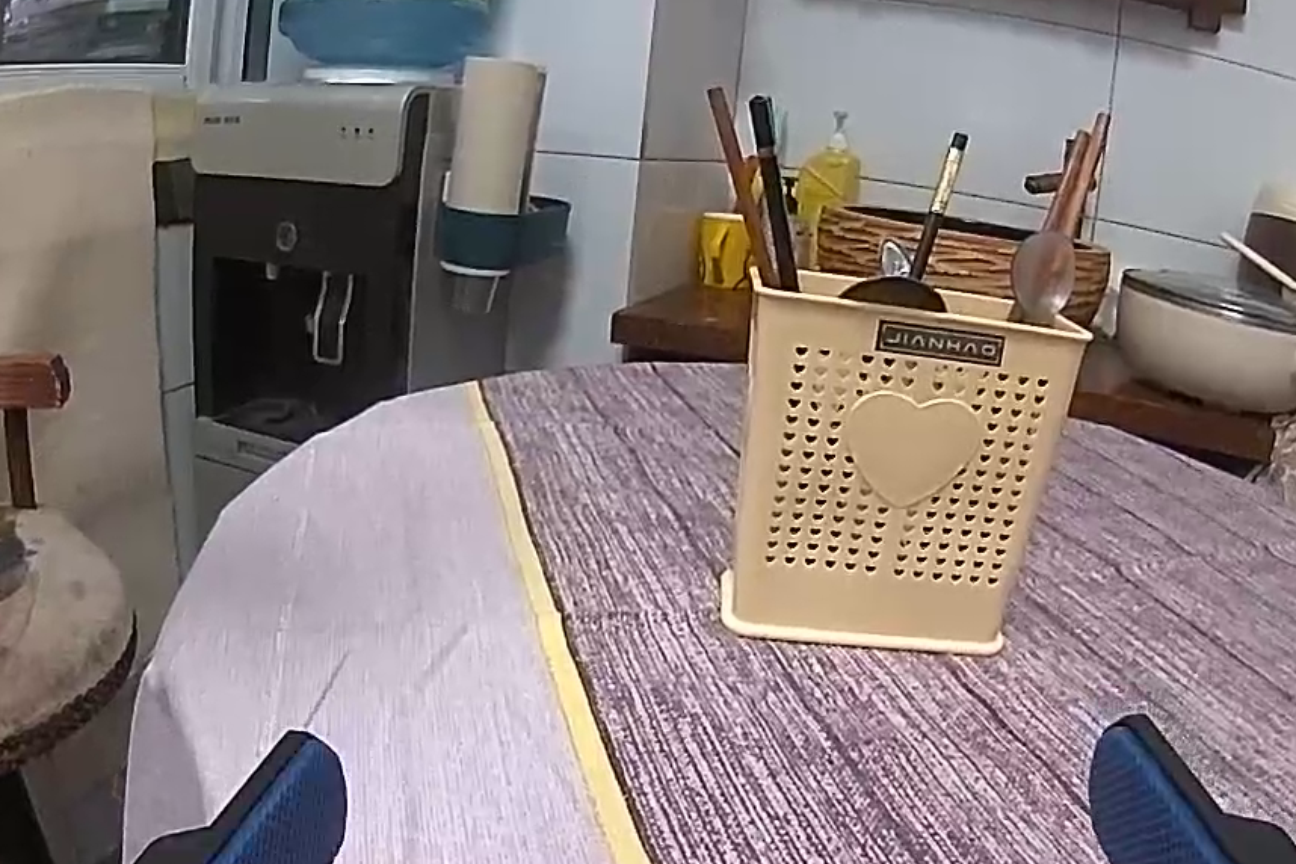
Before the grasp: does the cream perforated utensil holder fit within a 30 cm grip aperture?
Yep

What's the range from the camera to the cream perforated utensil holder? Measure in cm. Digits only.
37

